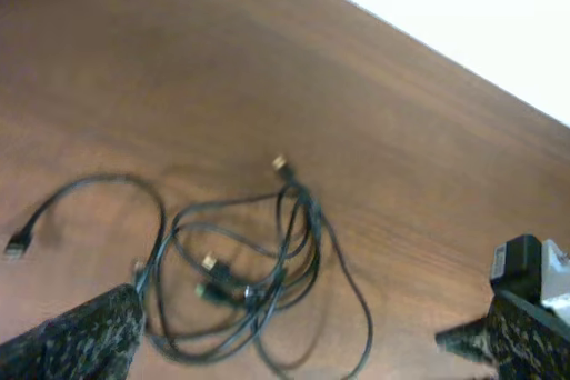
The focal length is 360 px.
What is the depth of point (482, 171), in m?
0.658
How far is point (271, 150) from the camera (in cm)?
49.6
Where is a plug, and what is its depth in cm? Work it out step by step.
Pixel: (18, 245)
Edges: (11, 258), (24, 232)
Size in pixels = √((24 - 11)² + (258 - 232)²) = 29 px
True size ≈ 2.7 cm
Depth = focal length × true size / size in pixels = 360 × 2.7 / 29 = 33.5 cm
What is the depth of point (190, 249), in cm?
41.6
